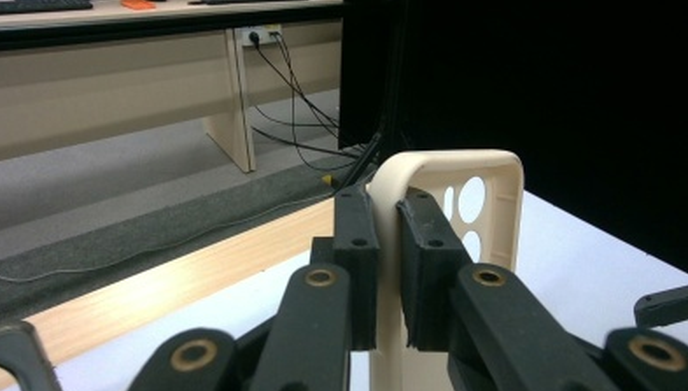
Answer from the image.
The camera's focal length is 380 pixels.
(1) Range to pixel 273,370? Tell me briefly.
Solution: Somewhere near 5 centimetres.
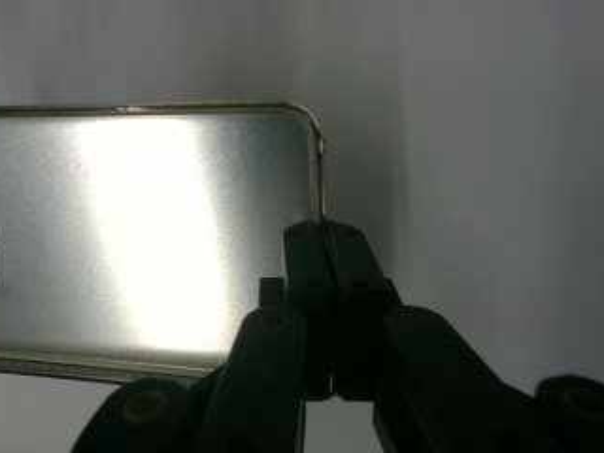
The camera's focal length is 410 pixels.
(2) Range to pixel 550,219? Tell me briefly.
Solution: Somewhere near 13 centimetres.
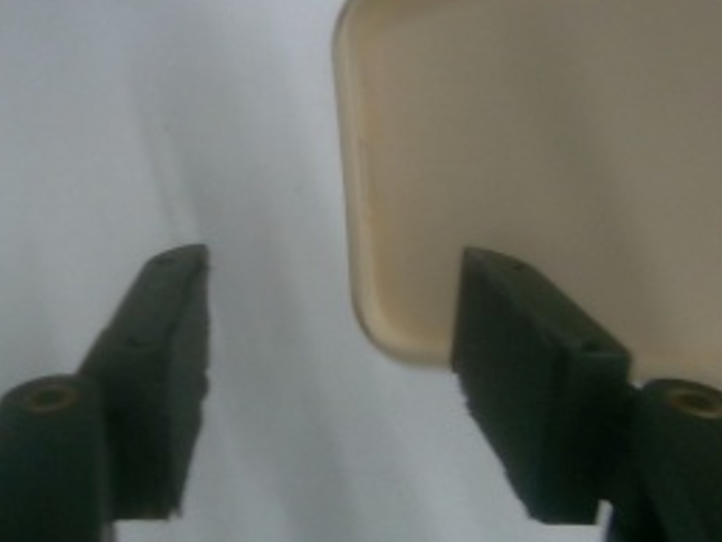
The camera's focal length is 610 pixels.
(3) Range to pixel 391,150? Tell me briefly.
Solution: Somewhere near 14 centimetres.
